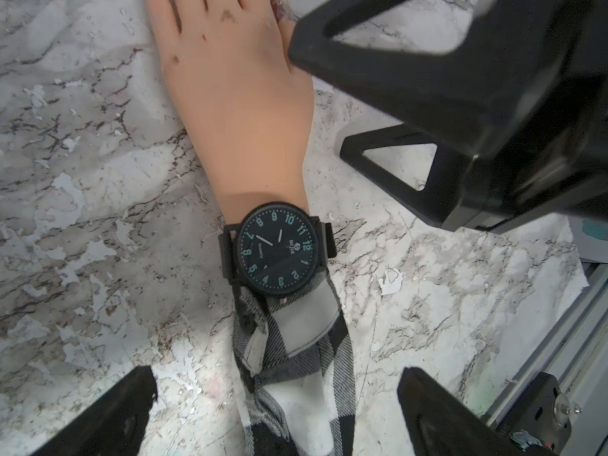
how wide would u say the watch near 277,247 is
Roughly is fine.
Approx. 0.05 meters.

